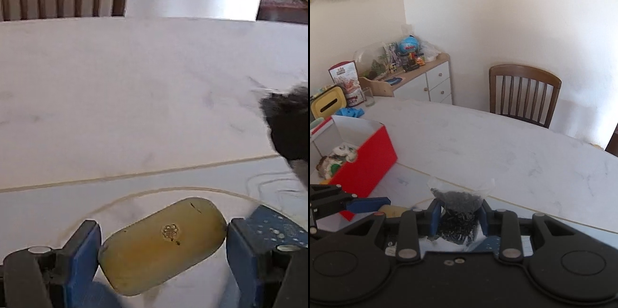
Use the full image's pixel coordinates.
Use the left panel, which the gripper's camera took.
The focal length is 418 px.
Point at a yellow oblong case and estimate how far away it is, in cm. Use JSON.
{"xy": [164, 245], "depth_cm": 14.0}
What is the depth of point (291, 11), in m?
2.770
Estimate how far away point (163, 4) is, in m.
1.359
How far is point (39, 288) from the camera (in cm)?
8.4
